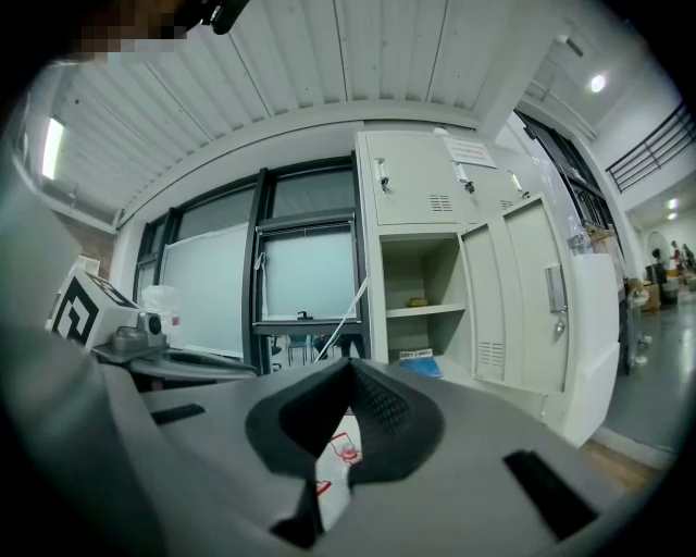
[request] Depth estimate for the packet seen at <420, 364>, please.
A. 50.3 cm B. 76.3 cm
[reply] A
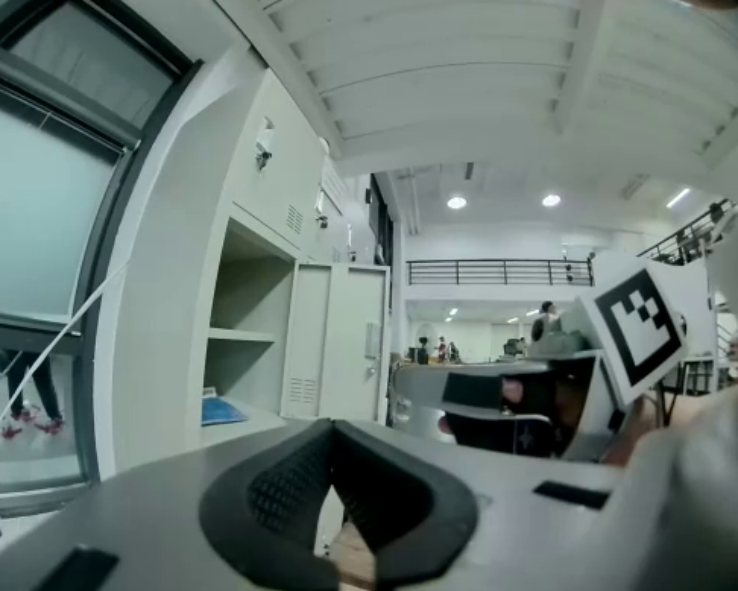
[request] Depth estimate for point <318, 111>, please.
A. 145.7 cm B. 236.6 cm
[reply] A
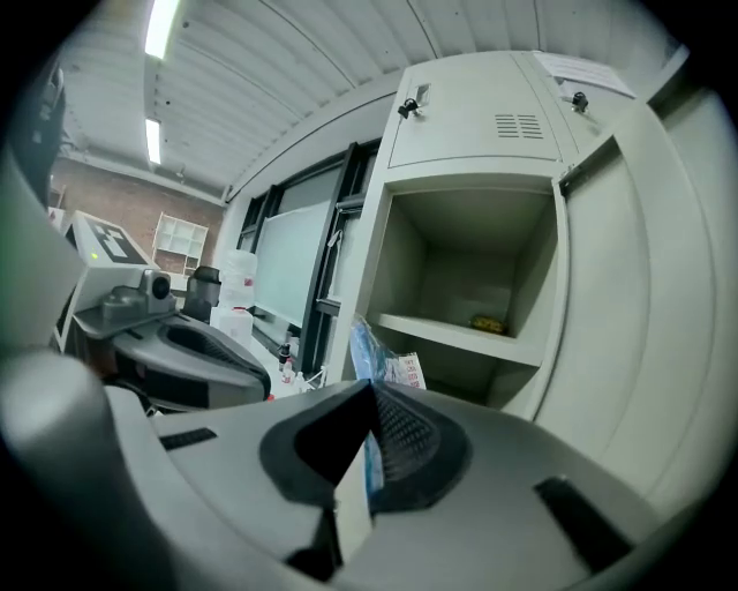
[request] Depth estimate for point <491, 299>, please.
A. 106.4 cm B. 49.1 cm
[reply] B
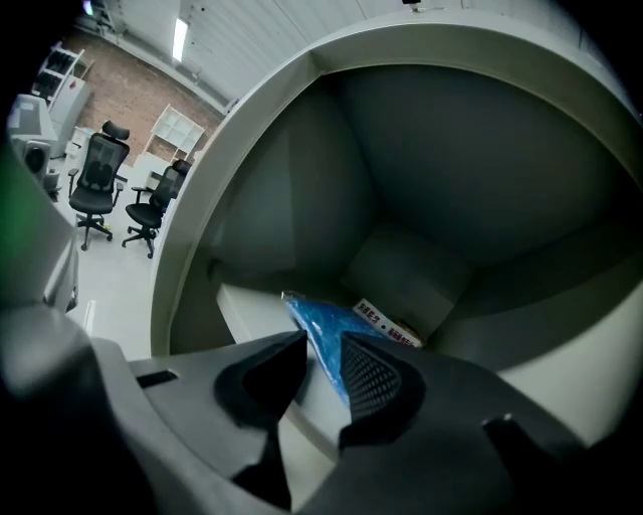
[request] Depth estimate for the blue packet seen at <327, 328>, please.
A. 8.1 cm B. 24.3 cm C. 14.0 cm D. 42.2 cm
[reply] C
